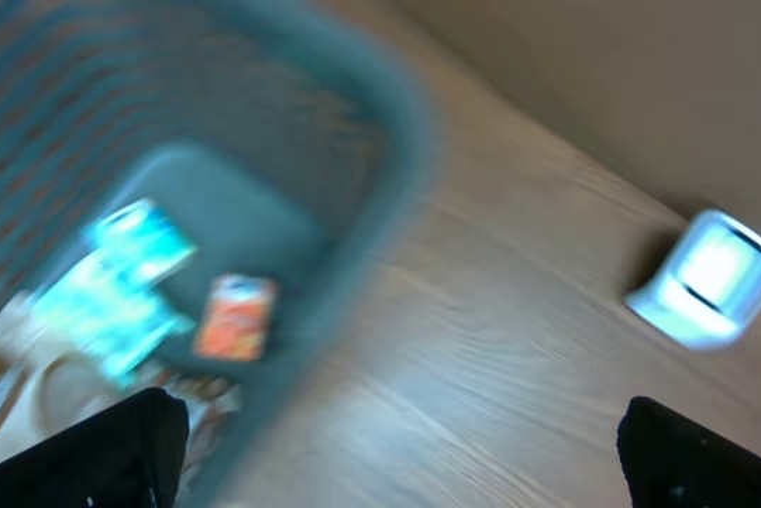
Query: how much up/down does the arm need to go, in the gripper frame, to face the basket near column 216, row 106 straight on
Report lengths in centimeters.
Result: About 1.6 cm up.
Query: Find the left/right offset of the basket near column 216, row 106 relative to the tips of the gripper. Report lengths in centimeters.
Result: Should be 15.1 cm to the left.
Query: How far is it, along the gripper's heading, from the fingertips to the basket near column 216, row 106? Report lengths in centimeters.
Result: Approximately 32.4 cm.
